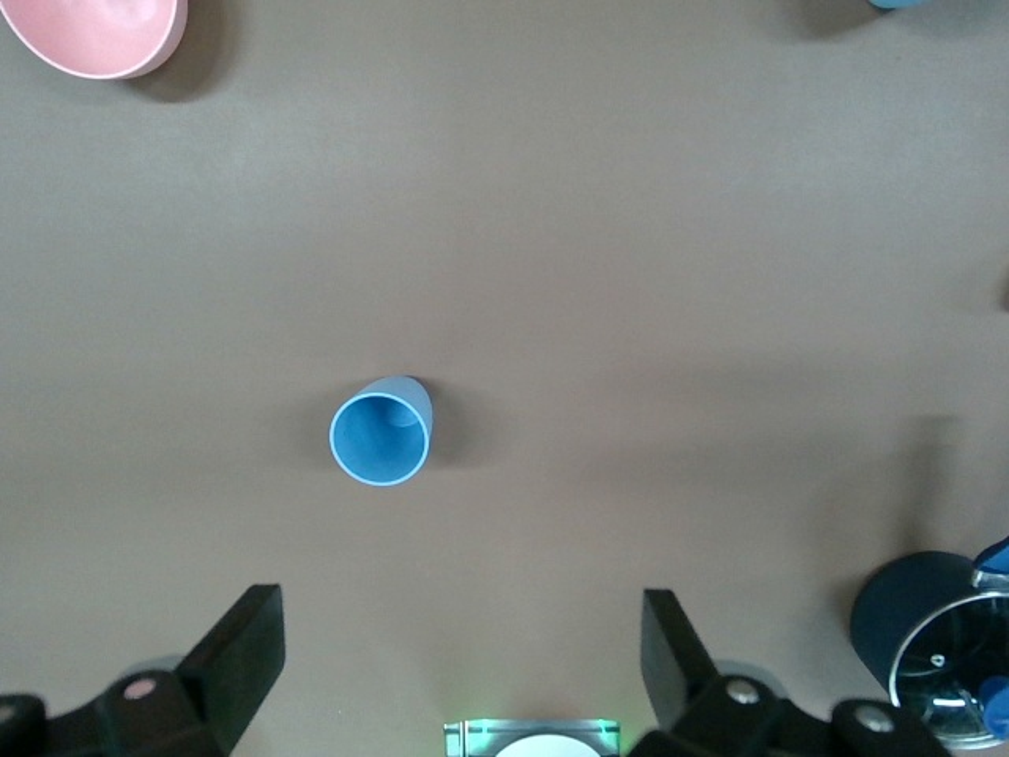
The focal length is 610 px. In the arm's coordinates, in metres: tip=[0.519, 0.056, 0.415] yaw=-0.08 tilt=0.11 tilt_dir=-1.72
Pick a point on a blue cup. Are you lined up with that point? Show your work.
Blue cup: at (380, 432)
Spot straight below the gripper: (495, 345)
Offset right in the picture ≈ -0.105 m
Offset up in the picture ≈ -0.075 m
Picture right, in the arm's axes = (cos(yaw), sin(yaw)) = (cos(-0.08), sin(-0.08)) = (0.997, -0.080)
Picture up, in the arm's axes = (-sin(yaw), cos(yaw)) = (0.080, 0.997)
Move = offset right * picture right + offset up * picture up = -0.105 * (0.997, -0.080) + (-0.075) * (0.080, 0.997) = (-0.111, -0.066) m
Target = tip + move = (0.519, 0.056) + (-0.111, -0.066) = (0.408, -0.010) m
Distance to move = sqrt((-0.111)^2 + (-0.066)^2) = 0.129 m
Lined up (within 0.02 m)? 0.129 >= 0.02, so no
